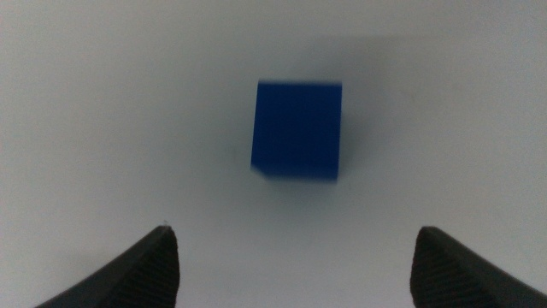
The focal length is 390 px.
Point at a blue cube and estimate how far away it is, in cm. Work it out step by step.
Pixel: (298, 129)
Opposite edges: (254, 127), (340, 132)
Size in pixels = √((340 - 254)² + (132 - 127)²) = 86 px
Physical size ≈ 4.9 cm
Depth = focal length · physical size / size in pixels = 390 · 4.9 / 86 = 22.2 cm
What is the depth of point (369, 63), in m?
0.274
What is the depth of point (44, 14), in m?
0.319
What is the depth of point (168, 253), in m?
0.111
